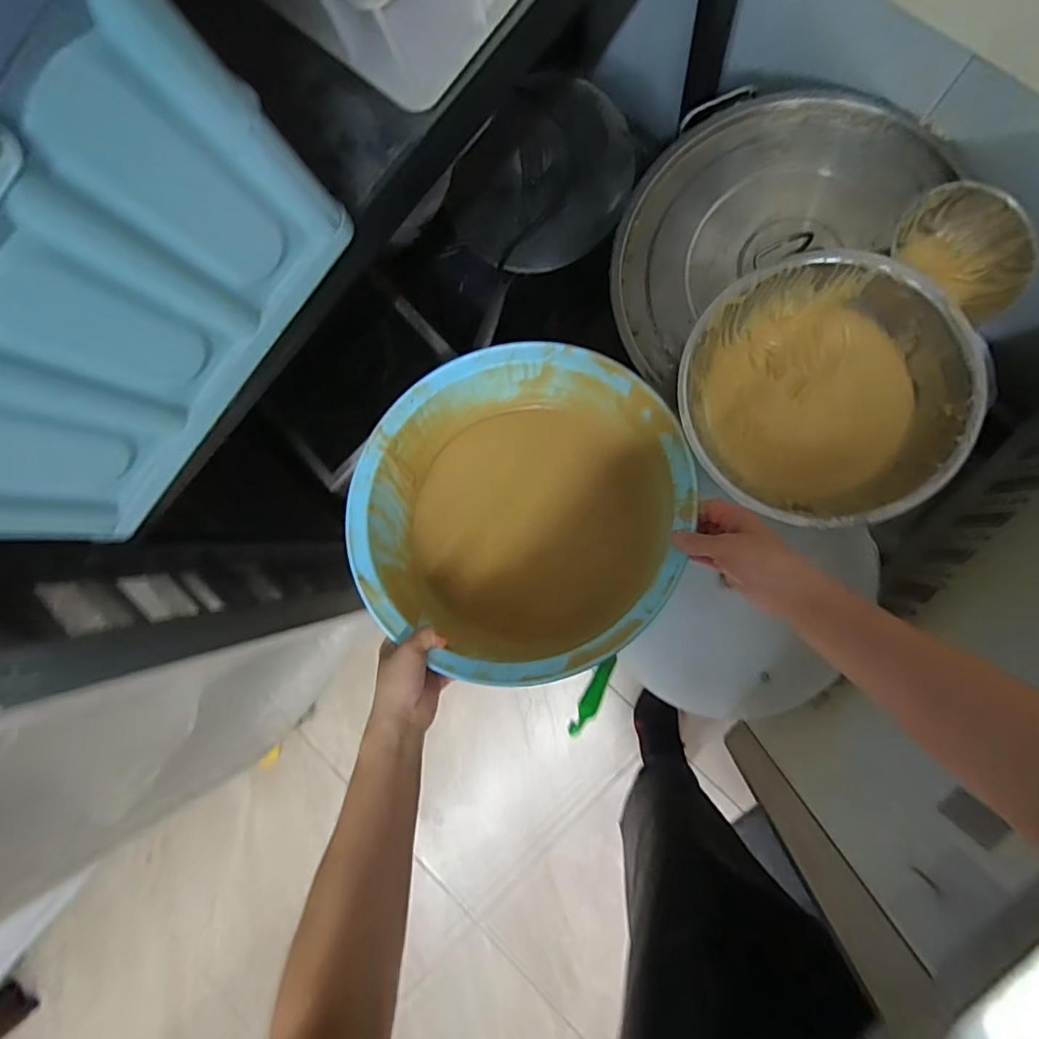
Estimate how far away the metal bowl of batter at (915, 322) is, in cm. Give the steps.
Opposite edges: (677, 388), (991, 388)
Real size ≈ 38.8 cm
Size in pixels = 991 - 677 = 314 px
Focal length ≈ 550 px
Depth = focal length × real size / size in pixels = 550 × 38.8 / 314 = 68.0 cm
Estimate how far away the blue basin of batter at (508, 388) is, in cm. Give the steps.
Opposite edges: (344, 514), (696, 514)
Real size ≈ 40.8 cm
Size in pixels = 696 - 344 = 352 px
Depth = focal length × real size / size in pixels = 550 × 40.8 / 352 = 63.8 cm
